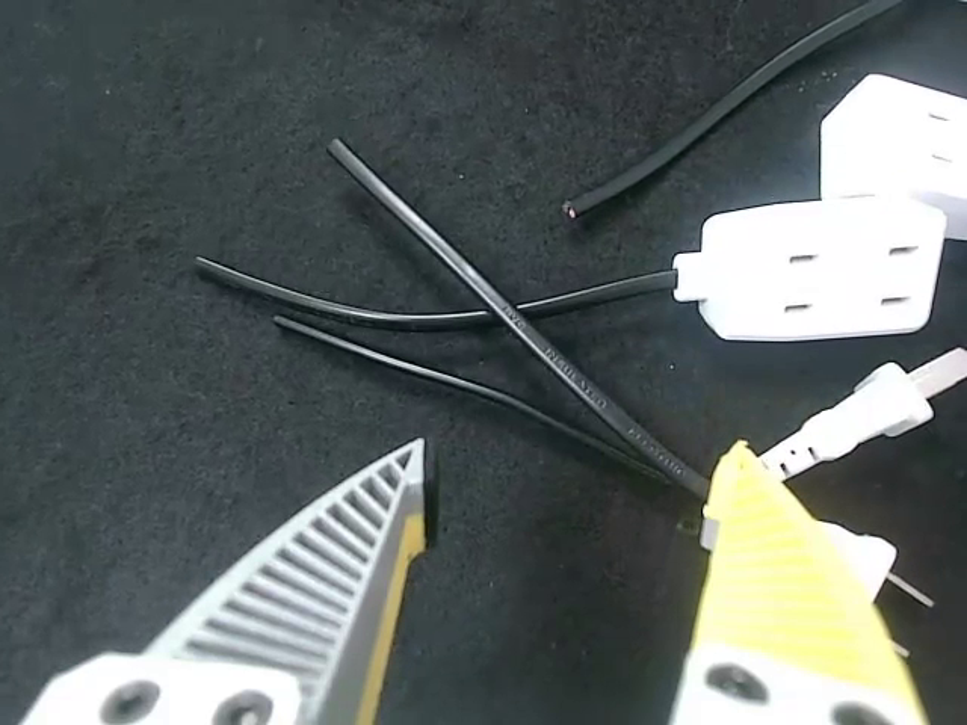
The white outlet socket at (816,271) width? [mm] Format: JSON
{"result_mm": 32}
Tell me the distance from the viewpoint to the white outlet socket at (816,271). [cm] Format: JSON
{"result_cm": 15.7}
